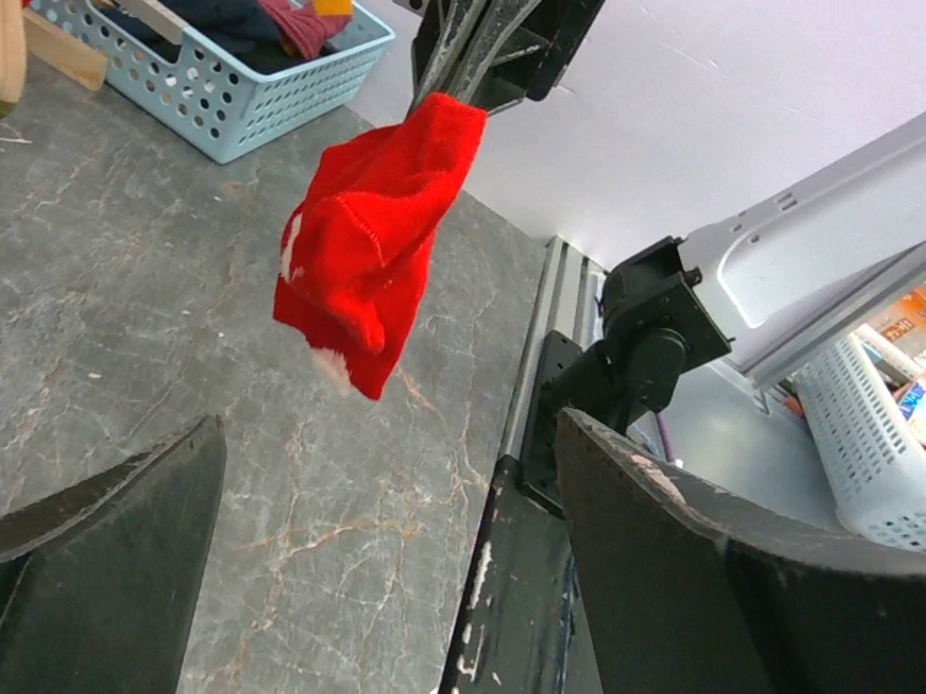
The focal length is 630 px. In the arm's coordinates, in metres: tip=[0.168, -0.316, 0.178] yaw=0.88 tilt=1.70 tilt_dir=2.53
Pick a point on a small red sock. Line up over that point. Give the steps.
Small red sock: at (389, 177)
Going straight down, the gripper lands at: (197, 673)
Offset right in the image: about -0.013 m (measured parallel to the ground, though from here the point appears right of the landing spot)
Offset up in the image: about 0.074 m
Image right, in the arm's axes = (cos(yaw), sin(yaw)) = (cos(0.88), sin(0.88)) = (0.637, 0.771)
Image up, in the arm's axes = (-sin(yaw), cos(yaw)) = (-0.771, 0.637)
Move = offset right * image right + offset up * image up = -0.013 * (0.637, 0.771) + 0.074 * (-0.771, 0.637) = (-0.065, 0.037) m
Target = tip + move = (0.168, -0.316) + (-0.065, 0.037) = (0.103, -0.279) m
Distance to move = sqrt((-0.065)^2 + 0.037^2) = 0.075 m
Lined up to begin with (within 0.02 m)? 0.075 >= 0.02, so no
